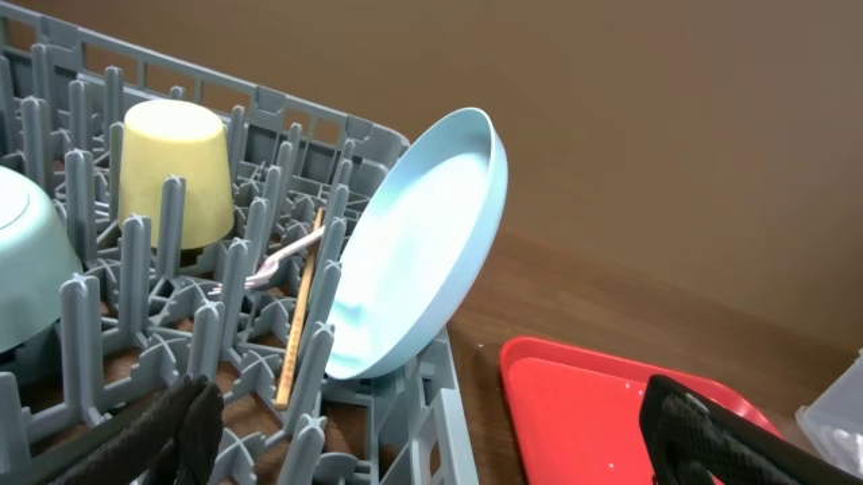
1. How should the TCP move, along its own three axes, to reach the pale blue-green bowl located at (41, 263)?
Left: 0.178 m, down: 0.023 m, forward: 0.102 m
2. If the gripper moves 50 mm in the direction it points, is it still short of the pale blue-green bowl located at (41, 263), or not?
Yes
